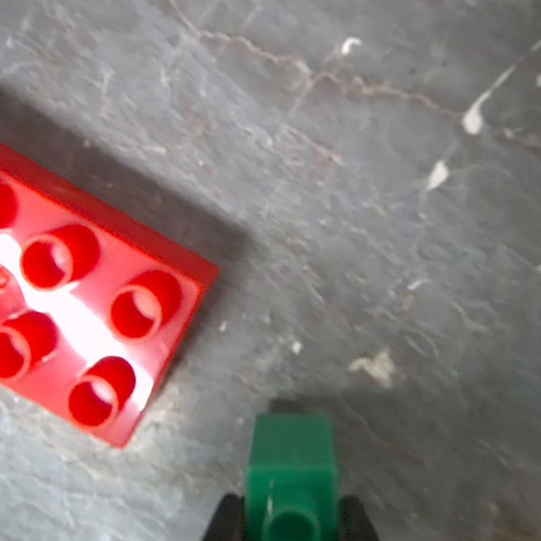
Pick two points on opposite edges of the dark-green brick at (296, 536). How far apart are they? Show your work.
True size ≈ 1.5 cm
Endpoints: (246, 536), (336, 536)
Size in the image = 336 - 246 = 90 px
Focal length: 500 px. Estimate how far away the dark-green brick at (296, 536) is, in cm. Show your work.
Distance from the camera = focal length × true size / size in the image = 500 × 1.5 / 90 = 8.3 cm
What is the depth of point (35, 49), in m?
0.10
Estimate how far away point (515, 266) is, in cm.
10.3
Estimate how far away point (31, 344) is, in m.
0.09
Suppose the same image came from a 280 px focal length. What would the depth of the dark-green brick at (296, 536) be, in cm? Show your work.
Distance from the camera = focal length × true size / size in the image = 280 × 1.5 / 90 = 4.7 cm
